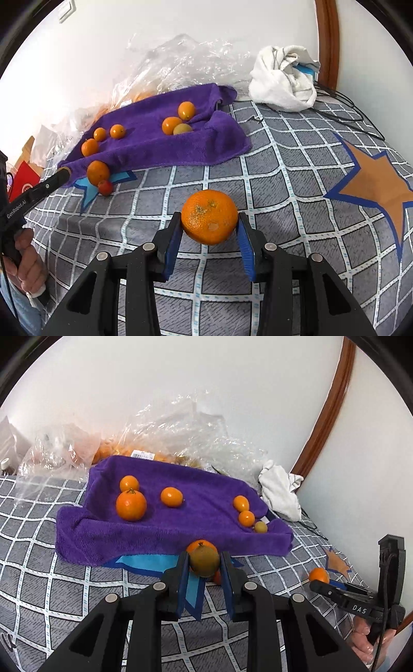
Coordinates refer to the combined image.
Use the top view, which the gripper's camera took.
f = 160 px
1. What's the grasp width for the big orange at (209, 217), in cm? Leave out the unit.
3.9
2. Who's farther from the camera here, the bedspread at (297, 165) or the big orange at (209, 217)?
bedspread
